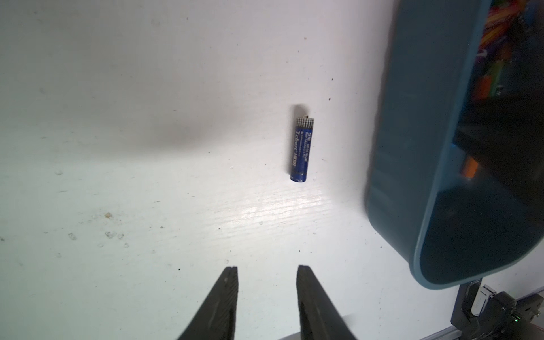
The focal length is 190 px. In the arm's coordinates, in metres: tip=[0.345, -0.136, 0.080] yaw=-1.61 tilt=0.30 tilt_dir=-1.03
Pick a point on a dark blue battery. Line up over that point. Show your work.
Dark blue battery: pixel (301, 150)
Spot straight below the gripper: (248, 206)
Offset right in the image ≈ 0.040 m
Offset up in the image ≈ 0.046 m
Image right, in the arm's axes = (cos(yaw), sin(yaw)) = (cos(-1.61), sin(-1.61)) = (-0.039, -0.999)
Image up, in the arm's axes = (-sin(yaw), cos(yaw)) = (0.999, -0.039)
Move = offset right × image right + offset up × image up = 0.040 × (-0.039, -0.999) + 0.046 × (0.999, -0.039) = (0.044, -0.042) m
New position = tip + move = (0.345, -0.136) + (0.044, -0.042) = (0.389, -0.178) m
Length of the move = √(0.044² + (-0.042)²) = 0.061 m
Lined up before the move (within 0.02 m)? 0.061 ≥ 0.02, so no
